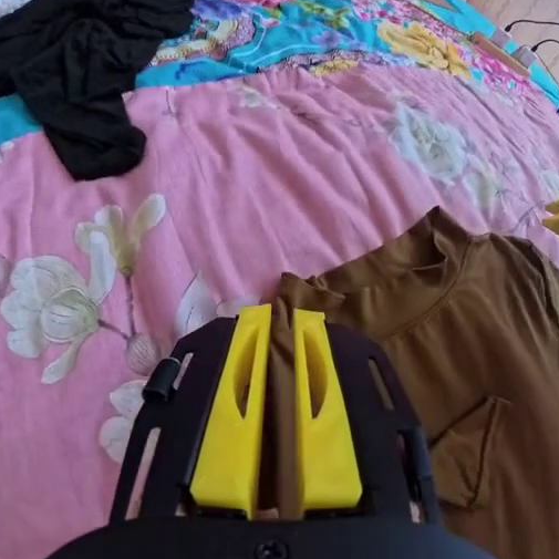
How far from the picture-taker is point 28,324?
0.196 metres

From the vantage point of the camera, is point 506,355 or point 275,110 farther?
point 275,110

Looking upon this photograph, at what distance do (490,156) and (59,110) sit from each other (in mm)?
556

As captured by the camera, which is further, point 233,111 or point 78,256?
point 233,111

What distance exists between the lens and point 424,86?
410 mm

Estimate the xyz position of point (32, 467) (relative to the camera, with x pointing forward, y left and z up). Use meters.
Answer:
(0.159, 0.184, -0.133)

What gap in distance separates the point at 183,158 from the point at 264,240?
109mm

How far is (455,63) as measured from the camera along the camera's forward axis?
503mm

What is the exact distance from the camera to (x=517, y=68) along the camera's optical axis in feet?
1.970

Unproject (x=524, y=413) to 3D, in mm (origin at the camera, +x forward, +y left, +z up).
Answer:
(235, -246, -129)

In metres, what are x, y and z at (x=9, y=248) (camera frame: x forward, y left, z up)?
(0.213, 0.236, 0.032)

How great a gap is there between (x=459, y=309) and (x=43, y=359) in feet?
1.179

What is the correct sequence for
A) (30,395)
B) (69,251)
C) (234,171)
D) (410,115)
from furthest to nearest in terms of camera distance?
(410,115) → (234,171) → (69,251) → (30,395)

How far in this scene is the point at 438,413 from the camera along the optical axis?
0.230 m

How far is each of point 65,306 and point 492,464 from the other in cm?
39.1

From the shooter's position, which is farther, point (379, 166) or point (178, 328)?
point (379, 166)

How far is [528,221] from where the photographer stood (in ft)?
1.097

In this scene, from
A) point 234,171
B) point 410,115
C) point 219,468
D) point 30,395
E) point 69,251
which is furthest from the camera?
point 410,115

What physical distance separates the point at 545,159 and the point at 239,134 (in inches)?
21.05

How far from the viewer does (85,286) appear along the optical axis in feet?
0.716

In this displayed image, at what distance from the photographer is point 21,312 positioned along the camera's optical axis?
0.198 meters

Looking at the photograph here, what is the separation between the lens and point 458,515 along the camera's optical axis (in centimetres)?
19.2

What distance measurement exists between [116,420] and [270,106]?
33.9cm
